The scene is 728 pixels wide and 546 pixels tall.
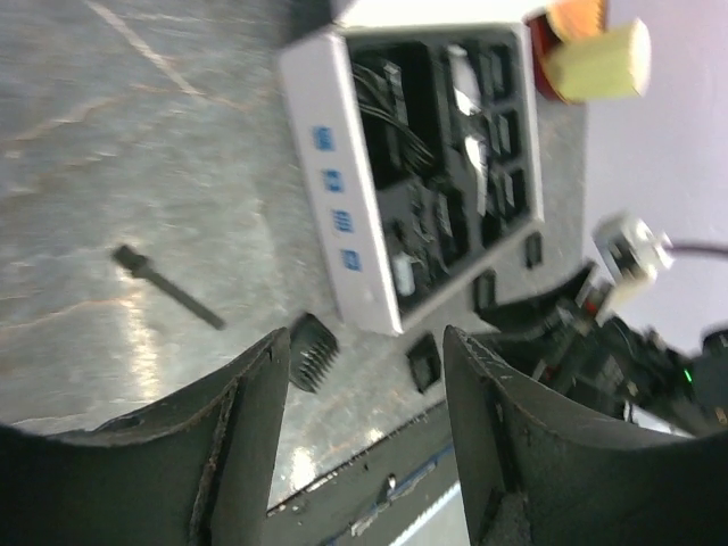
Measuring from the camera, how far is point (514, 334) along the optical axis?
14.37 inches

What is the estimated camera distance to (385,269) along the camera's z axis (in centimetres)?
31.3

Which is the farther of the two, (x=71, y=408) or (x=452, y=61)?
(x=452, y=61)

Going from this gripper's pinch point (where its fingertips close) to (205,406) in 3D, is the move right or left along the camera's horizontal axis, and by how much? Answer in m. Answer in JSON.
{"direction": "left", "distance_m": 0.028}

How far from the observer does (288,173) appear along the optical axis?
12.54 inches

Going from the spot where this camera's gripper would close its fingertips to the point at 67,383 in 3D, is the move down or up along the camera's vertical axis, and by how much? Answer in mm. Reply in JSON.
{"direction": "down", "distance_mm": 38}

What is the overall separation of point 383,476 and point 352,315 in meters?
0.18

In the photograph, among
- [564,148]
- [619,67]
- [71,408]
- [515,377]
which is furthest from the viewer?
[564,148]

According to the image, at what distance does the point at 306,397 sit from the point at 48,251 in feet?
0.67

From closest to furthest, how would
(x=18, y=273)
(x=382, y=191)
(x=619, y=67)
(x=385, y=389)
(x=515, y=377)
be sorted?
(x=515, y=377) < (x=18, y=273) < (x=382, y=191) < (x=385, y=389) < (x=619, y=67)

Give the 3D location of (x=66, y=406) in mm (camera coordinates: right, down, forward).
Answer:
(-159, 69, 231)

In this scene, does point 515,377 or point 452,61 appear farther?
point 452,61

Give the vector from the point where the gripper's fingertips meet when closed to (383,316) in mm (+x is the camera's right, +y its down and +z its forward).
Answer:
(12, 13, 182)

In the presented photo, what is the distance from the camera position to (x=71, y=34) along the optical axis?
0.22 meters

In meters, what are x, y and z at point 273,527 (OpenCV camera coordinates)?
(-0.074, 0.194, 0.339)

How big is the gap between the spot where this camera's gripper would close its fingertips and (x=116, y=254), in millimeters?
167

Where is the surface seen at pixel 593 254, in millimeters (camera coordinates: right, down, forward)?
(420, -39, 837)

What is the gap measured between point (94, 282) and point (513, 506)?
236mm

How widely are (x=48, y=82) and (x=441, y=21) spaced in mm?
263

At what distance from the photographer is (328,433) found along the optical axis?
374 mm

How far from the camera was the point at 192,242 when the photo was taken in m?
0.27

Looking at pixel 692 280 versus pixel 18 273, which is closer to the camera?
pixel 18 273

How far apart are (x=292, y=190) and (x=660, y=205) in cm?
68.3

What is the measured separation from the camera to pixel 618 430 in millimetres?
62

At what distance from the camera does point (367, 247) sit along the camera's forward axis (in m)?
0.31

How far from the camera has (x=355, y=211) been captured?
307 mm

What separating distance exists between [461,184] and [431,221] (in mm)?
57
